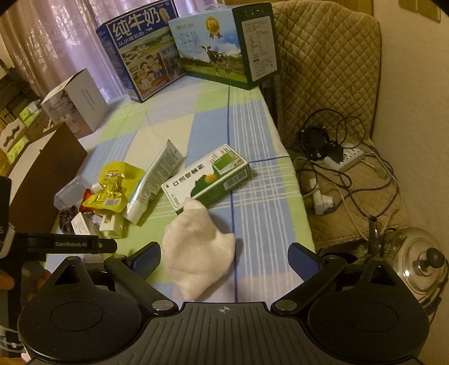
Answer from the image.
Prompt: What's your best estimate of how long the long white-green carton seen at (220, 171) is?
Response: Somewhere around 113 millimetres.

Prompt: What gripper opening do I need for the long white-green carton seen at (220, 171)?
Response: I'd put it at 63 millimetres.

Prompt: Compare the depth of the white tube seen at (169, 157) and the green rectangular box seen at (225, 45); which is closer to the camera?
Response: The white tube sits closer.

